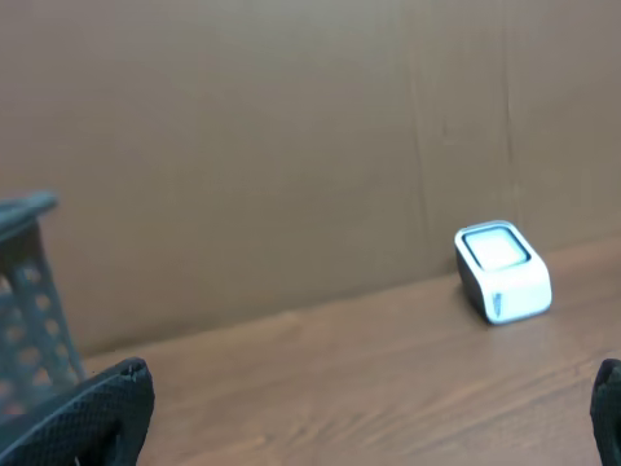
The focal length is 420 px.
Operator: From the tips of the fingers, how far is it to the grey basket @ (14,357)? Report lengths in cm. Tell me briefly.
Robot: 35.2 centimetres, roughly.
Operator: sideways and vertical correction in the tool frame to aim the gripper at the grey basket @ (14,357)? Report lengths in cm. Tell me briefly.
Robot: It's 26.7 centimetres to the left and 15.2 centimetres down.
